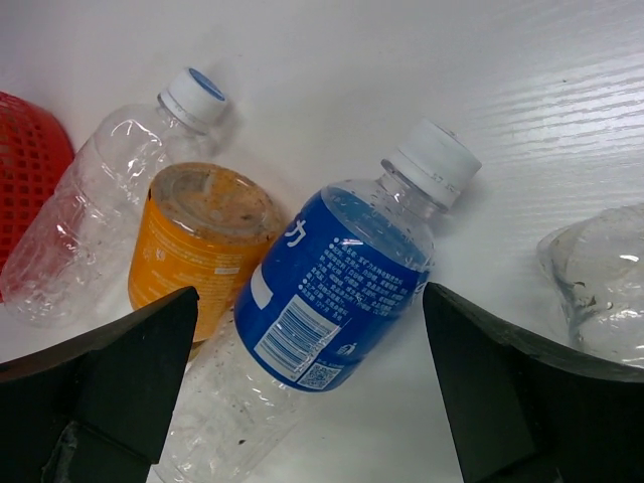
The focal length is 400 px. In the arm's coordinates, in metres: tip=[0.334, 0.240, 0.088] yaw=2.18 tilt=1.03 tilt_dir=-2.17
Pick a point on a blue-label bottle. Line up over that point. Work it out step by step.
Blue-label bottle: at (337, 286)
Spot straight below the gripper: (310, 295)
Error right in the image ≈ 0.011 m
Error up in the image ≈ 0.003 m
Image right, in the arm's axes = (cos(yaw), sin(yaw)) = (cos(2.18), sin(2.18)) = (-0.572, 0.820)
Image up, in the arm's axes = (-sin(yaw), cos(yaw)) = (-0.820, -0.572)
Move = error right * image right + error up * image up = 0.011 * (-0.572, 0.820) + 0.003 * (-0.820, -0.572) = (-0.009, 0.007) m
Goal = tip + move = (0.334, 0.240) + (-0.009, 0.007) = (0.325, 0.247) m
Length of the move = sqrt((-0.009)^2 + 0.007^2) = 0.011 m
Lined up before moving (within 0.02 m)? 0.011 < 0.02, so yes
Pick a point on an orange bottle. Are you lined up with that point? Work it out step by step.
Orange bottle: at (196, 247)
Spot straight below the gripper: (310, 295)
Error right in the image ≈ -0.055 m
Error up in the image ≈ 0.020 m
Image right, in the arm's axes = (cos(yaw), sin(yaw)) = (cos(2.18), sin(2.18)) = (-0.572, 0.820)
Image up, in the arm's axes = (-sin(yaw), cos(yaw)) = (-0.820, -0.572)
Move = error right * image right + error up * image up = -0.055 * (-0.572, 0.820) + 0.020 * (-0.820, -0.572) = (0.015, -0.057) m
Goal = tip + move = (0.334, 0.240) + (0.015, -0.057) = (0.349, 0.183) m
Length of the move = sqrt(0.015^2 + (-0.057)^2) = 0.059 m
Lined up (within 0.02 m)? 0.059 >= 0.02, so no
